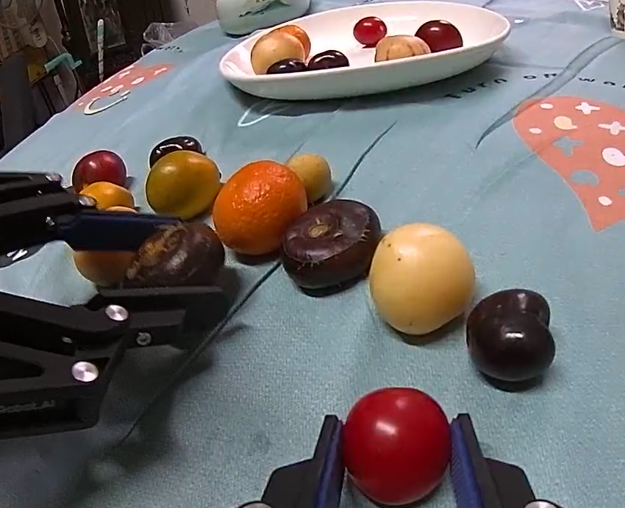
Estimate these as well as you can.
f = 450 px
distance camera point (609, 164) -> approx. 0.204 m
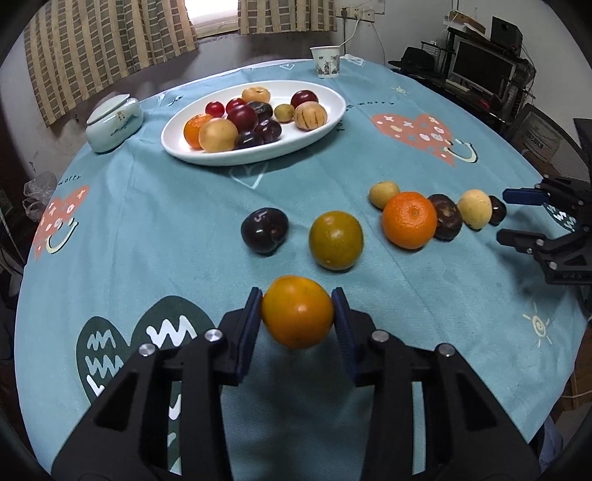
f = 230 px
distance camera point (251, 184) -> approx. 0.215 m
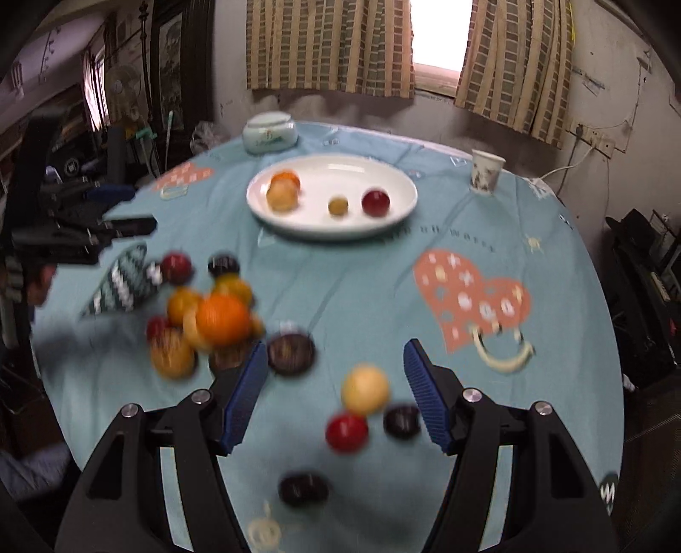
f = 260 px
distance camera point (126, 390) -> approx. 0.169 m
